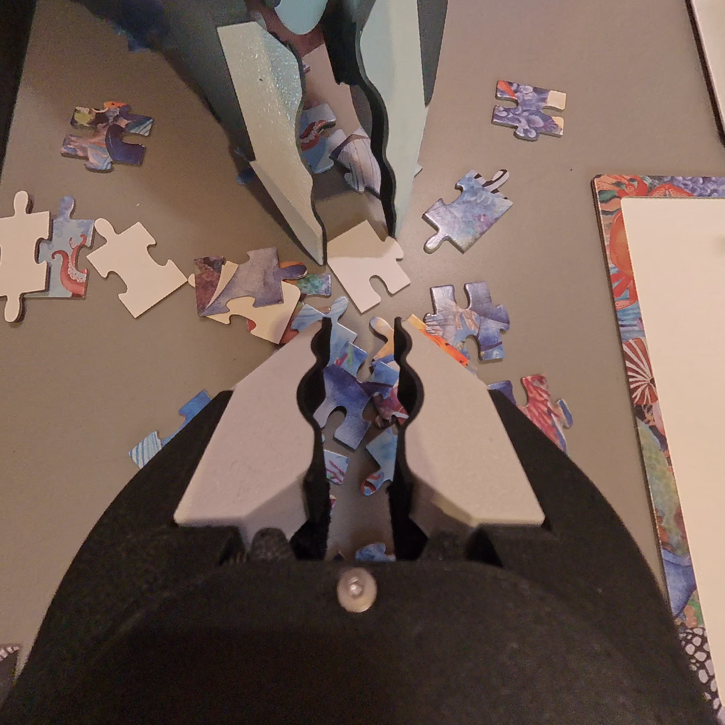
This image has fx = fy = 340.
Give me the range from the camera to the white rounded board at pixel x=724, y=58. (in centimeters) 23.3 centimetres
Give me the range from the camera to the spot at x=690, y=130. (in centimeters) 22.5 centimetres
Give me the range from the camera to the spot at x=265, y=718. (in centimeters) 4.0 centimetres
